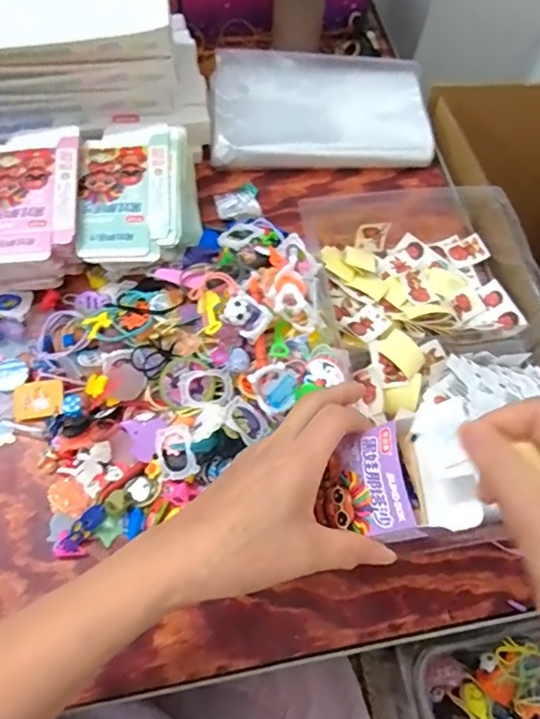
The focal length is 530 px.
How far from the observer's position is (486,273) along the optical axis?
1.763 ft

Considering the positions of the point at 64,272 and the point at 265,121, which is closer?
the point at 64,272

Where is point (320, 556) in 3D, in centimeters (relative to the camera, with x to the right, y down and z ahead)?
(2.8, 10.9, 29.2)

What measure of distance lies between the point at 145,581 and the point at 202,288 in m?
0.259

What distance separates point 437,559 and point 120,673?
0.826ft

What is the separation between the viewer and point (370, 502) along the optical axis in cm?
31.6

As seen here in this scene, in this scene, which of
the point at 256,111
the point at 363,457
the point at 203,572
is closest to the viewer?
the point at 203,572

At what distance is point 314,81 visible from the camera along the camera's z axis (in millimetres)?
616

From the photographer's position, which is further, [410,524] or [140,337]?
[140,337]

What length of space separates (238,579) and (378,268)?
353 mm

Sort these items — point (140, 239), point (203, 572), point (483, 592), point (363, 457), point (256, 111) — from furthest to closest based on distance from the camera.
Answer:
point (256, 111) > point (140, 239) > point (483, 592) > point (363, 457) > point (203, 572)

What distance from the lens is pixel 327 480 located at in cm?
34.2

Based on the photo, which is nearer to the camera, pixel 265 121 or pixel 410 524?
pixel 410 524

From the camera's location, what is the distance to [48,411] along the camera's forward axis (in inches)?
17.53

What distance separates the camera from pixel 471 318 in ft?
1.685

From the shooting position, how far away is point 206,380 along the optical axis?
1.447 feet

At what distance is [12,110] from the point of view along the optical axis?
0.513m

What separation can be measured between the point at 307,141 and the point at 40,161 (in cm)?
28.5

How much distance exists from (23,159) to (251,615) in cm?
44.1

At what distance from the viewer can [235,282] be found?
458 millimetres

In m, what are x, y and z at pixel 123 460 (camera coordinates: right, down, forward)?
(-0.118, 0.082, 0.425)

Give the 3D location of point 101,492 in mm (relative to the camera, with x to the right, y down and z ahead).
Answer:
(-133, 104, 413)

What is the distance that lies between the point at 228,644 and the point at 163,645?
4.7 centimetres
